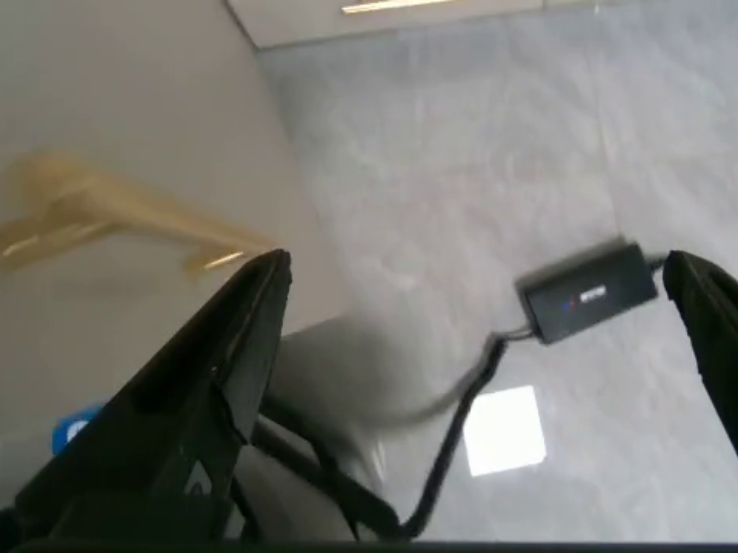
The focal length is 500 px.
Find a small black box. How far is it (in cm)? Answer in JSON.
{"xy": [597, 284], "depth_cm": 77.4}
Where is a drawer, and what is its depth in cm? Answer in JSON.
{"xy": [280, 22], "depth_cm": 63.9}
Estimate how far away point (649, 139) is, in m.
0.847
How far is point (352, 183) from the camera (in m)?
0.800
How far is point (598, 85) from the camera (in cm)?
84.5
